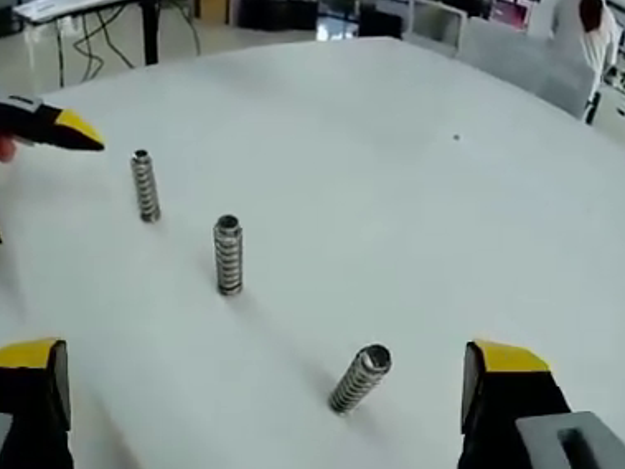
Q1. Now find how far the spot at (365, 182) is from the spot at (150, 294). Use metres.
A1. 0.225

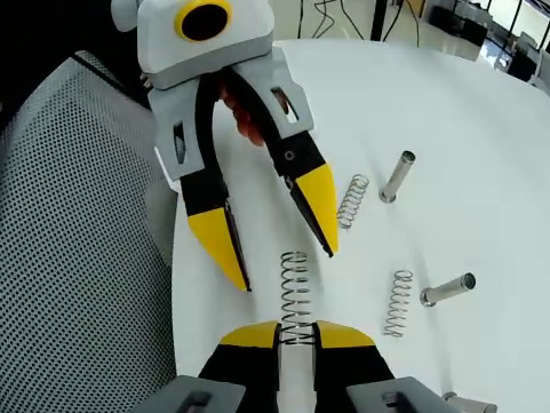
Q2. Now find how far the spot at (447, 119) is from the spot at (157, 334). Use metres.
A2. 0.444

